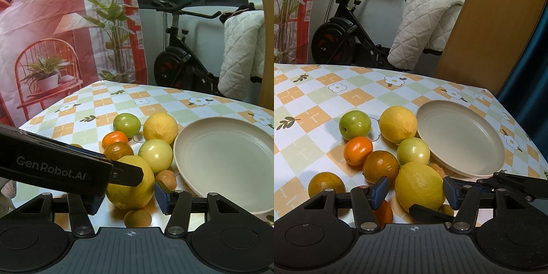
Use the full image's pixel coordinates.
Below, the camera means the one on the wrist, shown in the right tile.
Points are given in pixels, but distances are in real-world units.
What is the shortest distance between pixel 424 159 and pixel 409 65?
721mm

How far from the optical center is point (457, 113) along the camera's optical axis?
13.78 inches

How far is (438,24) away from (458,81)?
335 mm

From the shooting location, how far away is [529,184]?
0.132m

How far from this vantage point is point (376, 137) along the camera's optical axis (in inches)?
9.92

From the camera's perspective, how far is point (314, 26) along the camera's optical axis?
0.920m

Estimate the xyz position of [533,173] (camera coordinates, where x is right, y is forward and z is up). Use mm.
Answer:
(305, 301, -89)

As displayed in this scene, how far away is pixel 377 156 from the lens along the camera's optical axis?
18.0 cm

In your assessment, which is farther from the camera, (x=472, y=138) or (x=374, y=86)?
(x=374, y=86)

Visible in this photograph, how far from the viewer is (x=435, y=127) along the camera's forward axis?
0.985 feet

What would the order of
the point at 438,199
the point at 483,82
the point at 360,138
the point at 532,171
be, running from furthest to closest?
the point at 483,82
the point at 532,171
the point at 360,138
the point at 438,199

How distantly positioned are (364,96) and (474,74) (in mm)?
518

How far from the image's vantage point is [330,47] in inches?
37.65

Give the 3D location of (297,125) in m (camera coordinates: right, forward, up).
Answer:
(-0.191, 0.216, 0.021)

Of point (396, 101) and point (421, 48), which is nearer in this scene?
point (396, 101)

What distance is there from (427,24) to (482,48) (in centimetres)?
29.1

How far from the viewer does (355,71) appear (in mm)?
396
